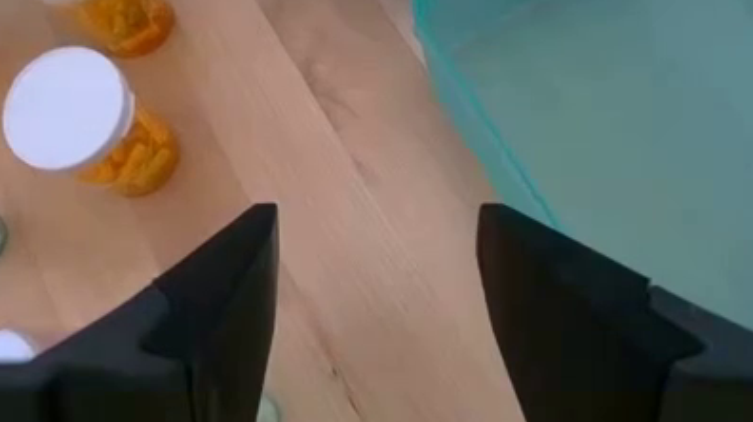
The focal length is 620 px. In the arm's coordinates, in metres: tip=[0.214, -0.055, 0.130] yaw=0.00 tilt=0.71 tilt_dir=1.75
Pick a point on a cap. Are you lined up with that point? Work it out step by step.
Cap: pixel (71, 103)
Where the gripper would land if lowered straight down: (397, 292)
Gap right in the image: about -0.103 m
Gap up in the image: about 0.056 m
Image right, in the arm's axes = (cos(yaw), sin(yaw)) = (cos(0.00), sin(0.00)) = (1.000, 0.000)
Image up, in the arm's axes = (-sin(yaw), cos(yaw)) = (0.000, 1.000)
Move = gap right * image right + gap up * image up = -0.103 * (1.000, 0.000) + 0.056 * (0.000, 1.000) = (-0.103, 0.056) m
Target = tip + move = (0.214, -0.055) + (-0.103, 0.056) = (0.111, 0.001) m
Distance to move = sqrt((-0.103)^2 + 0.056^2) = 0.117 m
Lined up (within 0.02 m)? 0.117 >= 0.02, so no
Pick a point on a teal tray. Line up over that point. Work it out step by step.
Teal tray: pixel (674, 31)
Where the gripper would land if lowered straight down: (397, 292)
Gap right in the image: about 0.117 m
Gap up in the image: about 0.103 m
Image right, in the arm's axes = (cos(yaw), sin(yaw)) = (cos(0.00), sin(0.00)) = (1.000, 0.000)
Image up, in the arm's axes = (-sin(yaw), cos(yaw)) = (0.000, 1.000)
Move = gap right * image right + gap up * image up = 0.117 * (1.000, 0.000) + 0.103 * (0.000, 1.000) = (0.117, 0.103) m
Target = tip + move = (0.214, -0.055) + (0.117, 0.103) = (0.331, 0.048) m
Distance to move = sqrt(0.117^2 + 0.103^2) = 0.156 m
Lined up already (within 0.02 m)? 0.156 >= 0.02, so no
